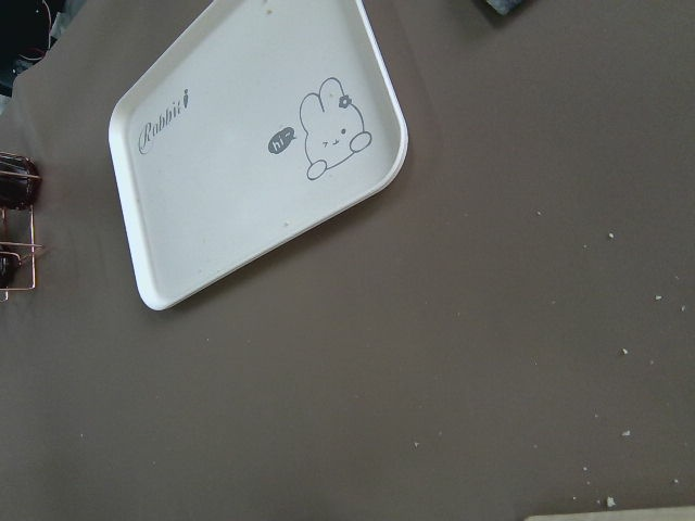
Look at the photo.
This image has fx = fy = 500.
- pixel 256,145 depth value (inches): 15.8
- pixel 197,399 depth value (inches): 17.4
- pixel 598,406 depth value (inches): 10.0
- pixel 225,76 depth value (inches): 16.8
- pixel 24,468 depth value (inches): 25.3
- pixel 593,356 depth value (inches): 10.1
